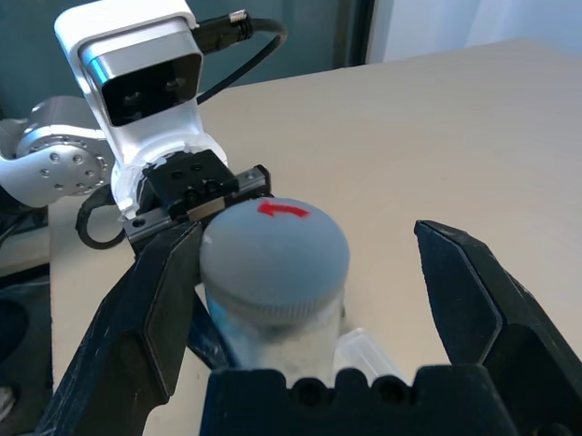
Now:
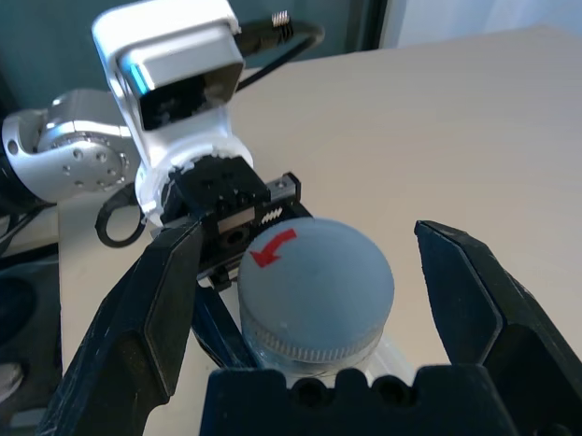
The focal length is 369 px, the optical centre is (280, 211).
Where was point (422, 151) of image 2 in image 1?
[408, 159]
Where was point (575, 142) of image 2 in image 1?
[556, 146]
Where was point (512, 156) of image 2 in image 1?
[496, 161]
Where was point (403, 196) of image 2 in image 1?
[390, 203]
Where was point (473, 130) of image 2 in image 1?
[457, 137]
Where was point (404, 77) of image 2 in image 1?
[390, 89]
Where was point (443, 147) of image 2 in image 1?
[428, 154]
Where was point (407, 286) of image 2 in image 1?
[396, 290]
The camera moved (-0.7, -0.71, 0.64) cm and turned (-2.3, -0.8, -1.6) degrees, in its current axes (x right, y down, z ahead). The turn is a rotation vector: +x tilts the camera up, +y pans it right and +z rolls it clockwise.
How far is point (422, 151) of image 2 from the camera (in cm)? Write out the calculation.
Match in image 1: (408, 159)
Lens distortion: small
Corrected for the turn = (408, 159) rotated by (2.3, 0.8, 1.6) degrees = (416, 147)
Disparity in x = 416 - 422 = -6 px, too small to triangulate
Depth by eye ≈ 58.0 cm
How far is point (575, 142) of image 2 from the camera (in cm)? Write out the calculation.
Match in image 1: (556, 146)
Lens distortion: too large to triangulate
Depth by eye ≈ 61.1 cm
